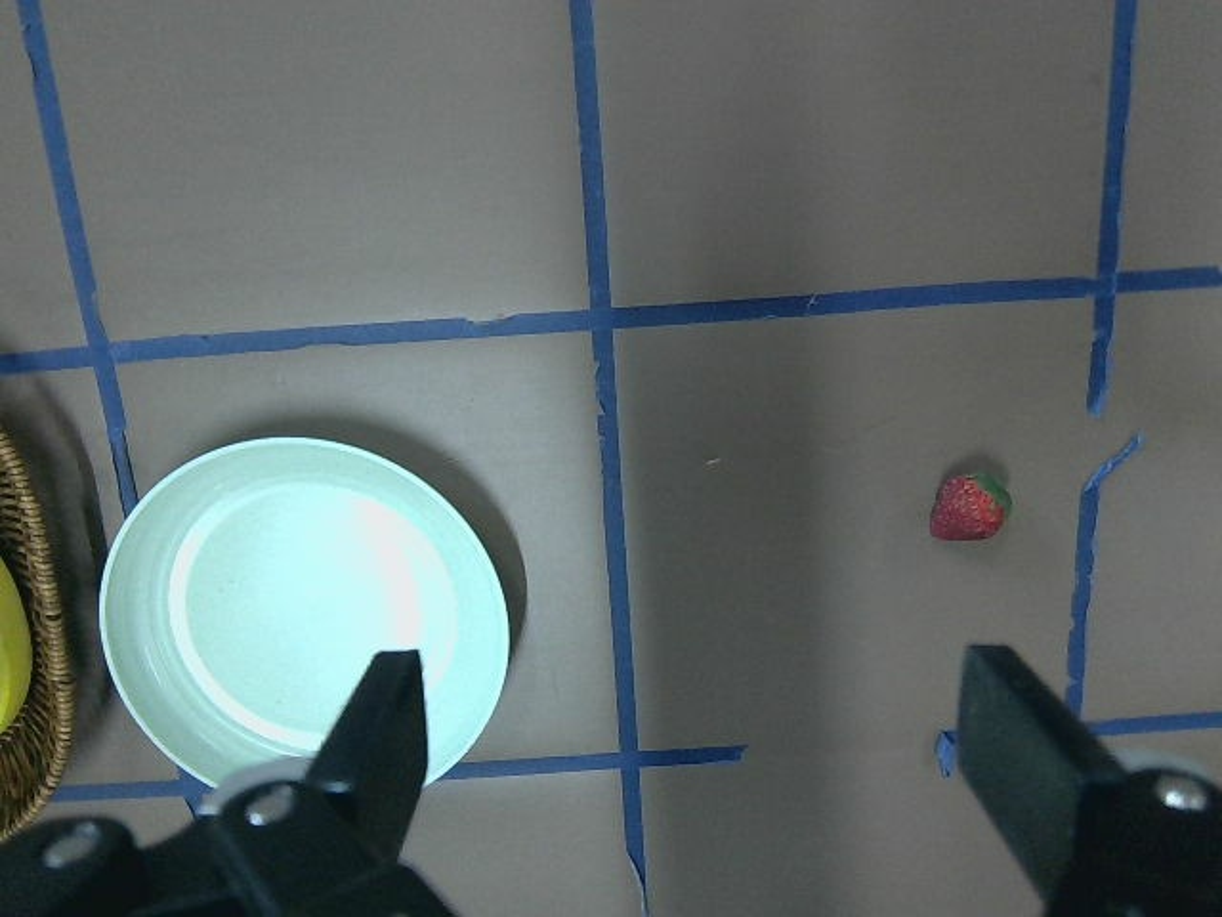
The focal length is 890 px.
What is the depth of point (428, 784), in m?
0.48
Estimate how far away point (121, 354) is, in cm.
42.0
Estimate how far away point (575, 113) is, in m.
0.40
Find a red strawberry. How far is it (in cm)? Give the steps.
Pixel: (974, 505)
Edges: (970, 474), (970, 539)
Size in pixels = 539 - 474 = 65 px
True size ≈ 3.1 cm
Depth = focal length · true size / size in pixels = 890 · 3.1 / 65 = 42.4 cm
